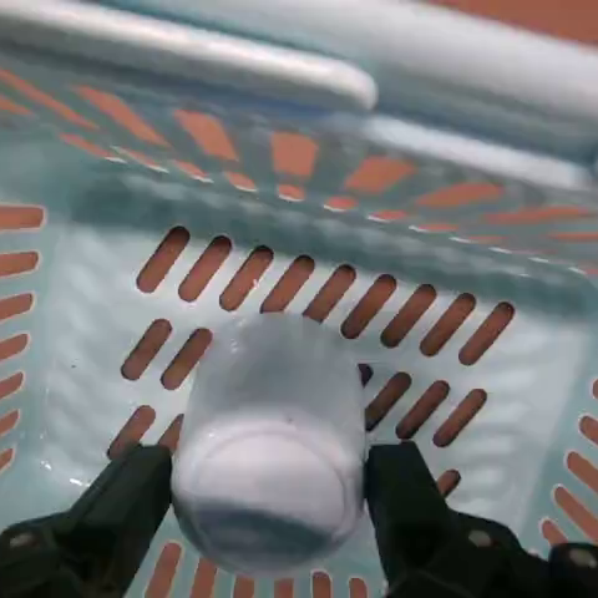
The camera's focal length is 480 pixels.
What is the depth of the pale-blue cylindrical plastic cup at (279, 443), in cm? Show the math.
Real size ~ 5.0 cm
Edges: (180, 435), (367, 451)
Apparent size = sqrt((367 - 180)**2 + (451 - 435)**2) = 188 px
Depth = focal length * real size / apparent size = 480 * 5.0 / 188 = 12.8 cm
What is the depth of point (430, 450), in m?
0.226
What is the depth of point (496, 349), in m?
0.217
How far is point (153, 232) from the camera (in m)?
0.204
